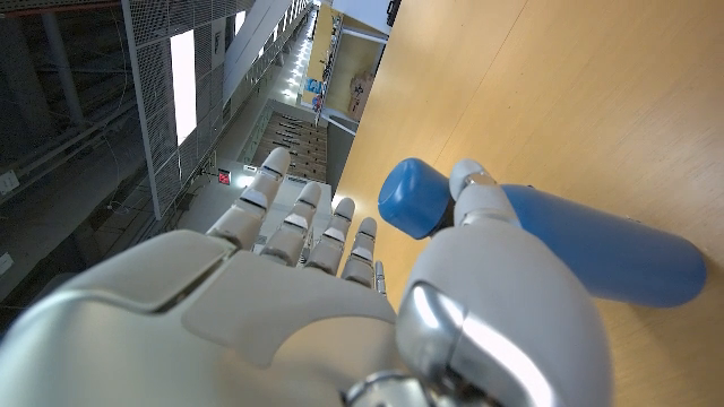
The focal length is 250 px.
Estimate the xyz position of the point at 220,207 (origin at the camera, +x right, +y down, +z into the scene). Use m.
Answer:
(-2.956, -0.042, 5.404)

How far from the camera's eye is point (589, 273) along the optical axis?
6.52 inches

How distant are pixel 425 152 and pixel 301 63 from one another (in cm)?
655.3

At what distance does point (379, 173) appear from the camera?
104.0 cm

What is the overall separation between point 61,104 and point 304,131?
179.80 inches

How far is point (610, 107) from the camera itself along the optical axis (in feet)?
0.979

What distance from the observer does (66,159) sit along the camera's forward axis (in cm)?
262.7

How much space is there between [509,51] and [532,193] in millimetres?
444

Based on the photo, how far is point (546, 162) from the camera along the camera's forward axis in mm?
365

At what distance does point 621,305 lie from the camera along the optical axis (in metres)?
0.253

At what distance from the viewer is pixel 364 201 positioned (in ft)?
3.795

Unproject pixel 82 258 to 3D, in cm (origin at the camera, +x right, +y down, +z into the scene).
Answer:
(-422.0, 69.2, 384.5)

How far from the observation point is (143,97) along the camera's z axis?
7.662 feet

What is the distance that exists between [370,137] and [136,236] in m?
5.057

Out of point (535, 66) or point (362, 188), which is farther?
point (362, 188)

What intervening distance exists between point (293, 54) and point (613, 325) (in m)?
7.143

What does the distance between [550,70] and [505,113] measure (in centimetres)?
8.6

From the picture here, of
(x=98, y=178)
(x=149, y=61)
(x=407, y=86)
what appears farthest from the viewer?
(x=98, y=178)

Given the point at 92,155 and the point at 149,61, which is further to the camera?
the point at 92,155

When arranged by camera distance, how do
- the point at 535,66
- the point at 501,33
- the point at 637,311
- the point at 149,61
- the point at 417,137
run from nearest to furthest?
the point at 637,311 < the point at 535,66 < the point at 501,33 < the point at 417,137 < the point at 149,61

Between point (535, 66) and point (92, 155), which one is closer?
point (535, 66)

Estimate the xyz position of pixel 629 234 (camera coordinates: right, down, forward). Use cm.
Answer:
(18.9, 1.6, 17.4)

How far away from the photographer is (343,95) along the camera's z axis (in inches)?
176.27
